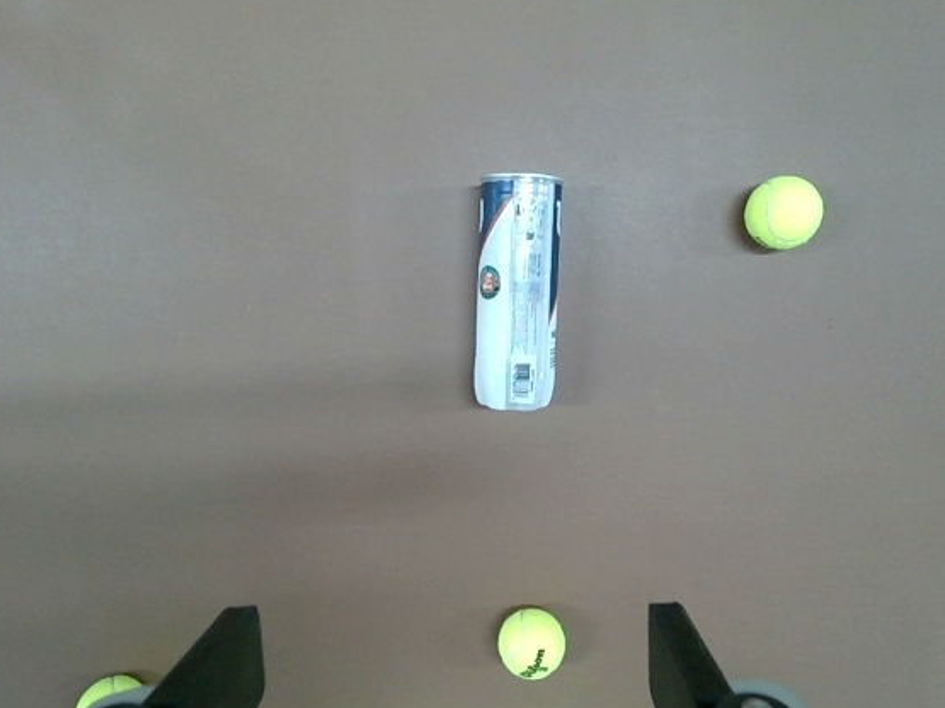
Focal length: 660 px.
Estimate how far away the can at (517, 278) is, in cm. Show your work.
Real size ≈ 21.1 cm
Edge pixels: (512, 411), (522, 174)
Size in pixels = √((522 − 512)² + (411 − 174)²) = 237 px
Depth = focal length × real size ÷ size in pixels = 660 × 21.1 ÷ 237 = 58.8 cm
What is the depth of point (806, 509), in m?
0.69
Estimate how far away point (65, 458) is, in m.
0.68
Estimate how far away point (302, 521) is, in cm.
68.8
